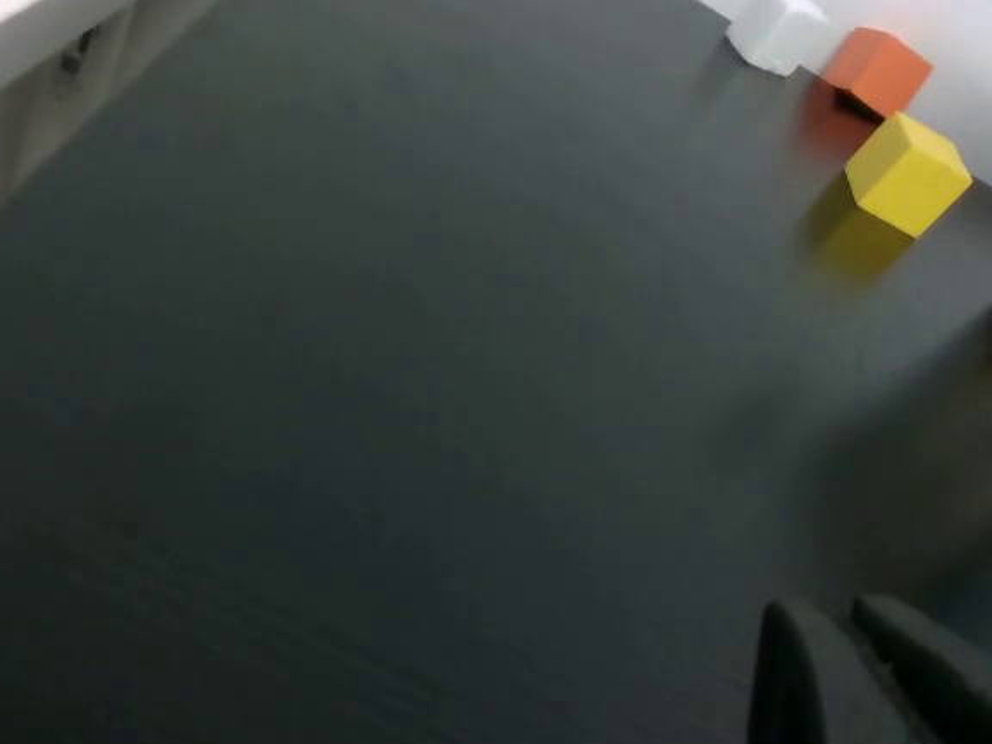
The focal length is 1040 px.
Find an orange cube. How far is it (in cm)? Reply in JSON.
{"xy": [875, 68], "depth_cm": 59.8}
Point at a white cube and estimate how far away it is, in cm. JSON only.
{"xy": [781, 26], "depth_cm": 55.3}
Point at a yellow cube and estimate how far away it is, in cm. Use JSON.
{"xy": [906, 173], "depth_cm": 48.4}
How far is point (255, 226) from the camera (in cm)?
26.2
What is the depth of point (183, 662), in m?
0.171
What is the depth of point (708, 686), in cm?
22.6
